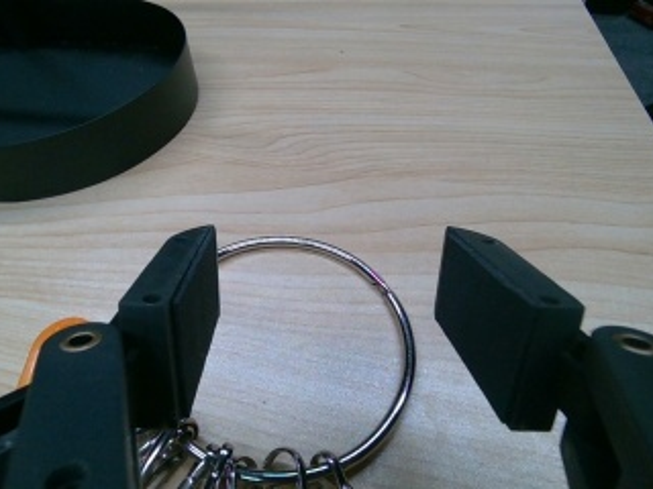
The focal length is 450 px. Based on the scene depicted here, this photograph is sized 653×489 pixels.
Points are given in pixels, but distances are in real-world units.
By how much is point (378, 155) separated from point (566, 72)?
0.13 metres

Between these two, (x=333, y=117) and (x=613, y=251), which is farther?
(x=333, y=117)

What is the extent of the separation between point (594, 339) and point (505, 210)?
0.394ft

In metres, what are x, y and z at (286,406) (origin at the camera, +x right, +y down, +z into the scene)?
(-0.012, 0.048, 0.130)

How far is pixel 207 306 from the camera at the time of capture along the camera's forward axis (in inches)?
3.54

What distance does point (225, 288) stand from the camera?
158 mm

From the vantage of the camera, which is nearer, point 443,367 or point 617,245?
point 443,367

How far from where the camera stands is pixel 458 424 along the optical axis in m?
0.13

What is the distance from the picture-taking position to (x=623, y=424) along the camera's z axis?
5.7 cm

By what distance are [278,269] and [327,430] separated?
0.199ft

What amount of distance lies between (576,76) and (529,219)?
0.12 m

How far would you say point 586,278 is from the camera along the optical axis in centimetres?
16.0

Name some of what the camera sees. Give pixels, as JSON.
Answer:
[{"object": "key ring", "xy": [321, 345]}]

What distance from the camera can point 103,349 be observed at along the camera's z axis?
6.2cm

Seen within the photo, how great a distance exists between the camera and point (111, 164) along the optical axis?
19.6 cm

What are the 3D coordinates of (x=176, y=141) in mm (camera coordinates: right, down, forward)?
(-76, -52, 219)

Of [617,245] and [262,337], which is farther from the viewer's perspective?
[617,245]

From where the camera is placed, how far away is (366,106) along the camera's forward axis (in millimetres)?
235
